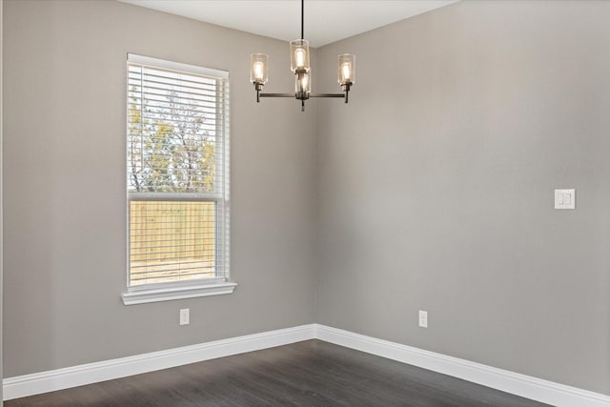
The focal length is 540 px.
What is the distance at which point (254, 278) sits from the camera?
4.53 metres

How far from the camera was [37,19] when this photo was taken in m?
3.43

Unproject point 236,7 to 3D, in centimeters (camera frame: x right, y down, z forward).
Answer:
(-50, -143, 392)

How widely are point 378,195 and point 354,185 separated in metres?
0.30

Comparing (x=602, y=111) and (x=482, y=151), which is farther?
(x=482, y=151)

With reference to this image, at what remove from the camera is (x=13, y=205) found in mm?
3354

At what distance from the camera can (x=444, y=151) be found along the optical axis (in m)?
3.90

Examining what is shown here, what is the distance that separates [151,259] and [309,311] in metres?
1.61

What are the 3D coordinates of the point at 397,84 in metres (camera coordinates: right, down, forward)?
(0.73, -0.94, 4.24)

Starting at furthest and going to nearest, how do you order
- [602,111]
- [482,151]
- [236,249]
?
[236,249]
[482,151]
[602,111]

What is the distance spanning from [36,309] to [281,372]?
1711mm

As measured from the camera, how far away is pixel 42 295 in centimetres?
345

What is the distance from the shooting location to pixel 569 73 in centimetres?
321

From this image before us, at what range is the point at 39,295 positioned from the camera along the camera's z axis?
11.3 ft

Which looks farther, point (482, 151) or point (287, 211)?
point (287, 211)

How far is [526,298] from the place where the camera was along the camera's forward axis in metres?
3.40

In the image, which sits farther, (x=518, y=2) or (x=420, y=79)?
(x=420, y=79)

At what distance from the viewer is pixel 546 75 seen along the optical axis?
331cm

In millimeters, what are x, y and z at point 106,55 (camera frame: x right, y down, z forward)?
(-1379, -1025, 3727)

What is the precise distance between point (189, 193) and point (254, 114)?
90cm

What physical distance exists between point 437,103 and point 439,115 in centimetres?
10

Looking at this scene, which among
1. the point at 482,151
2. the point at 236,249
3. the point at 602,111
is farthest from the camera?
the point at 236,249

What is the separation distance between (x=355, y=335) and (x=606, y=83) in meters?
2.67
